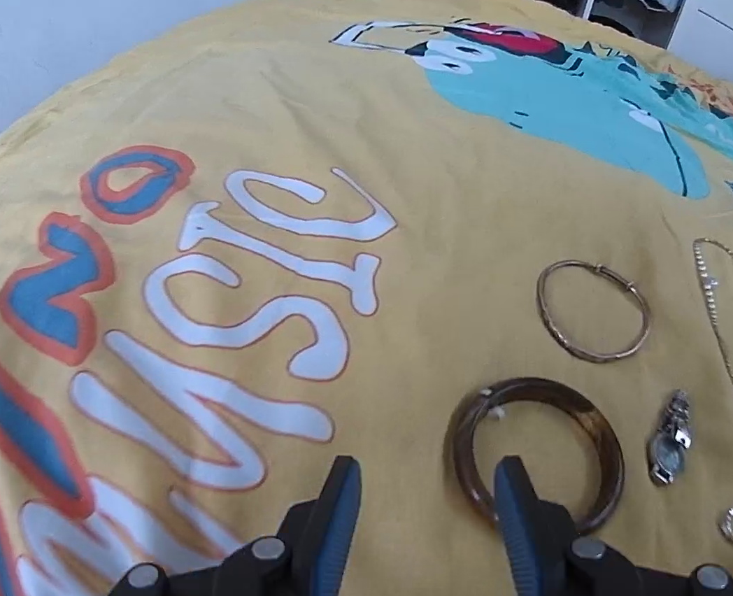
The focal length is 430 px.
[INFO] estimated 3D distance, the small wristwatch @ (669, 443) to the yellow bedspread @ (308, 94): 37 centimeters
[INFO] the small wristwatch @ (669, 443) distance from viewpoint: 16 centimeters
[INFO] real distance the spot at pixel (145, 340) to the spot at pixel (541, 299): 20 centimeters
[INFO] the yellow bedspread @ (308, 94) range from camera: 35 centimeters
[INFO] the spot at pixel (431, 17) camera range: 64 centimeters
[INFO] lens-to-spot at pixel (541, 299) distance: 22 centimeters
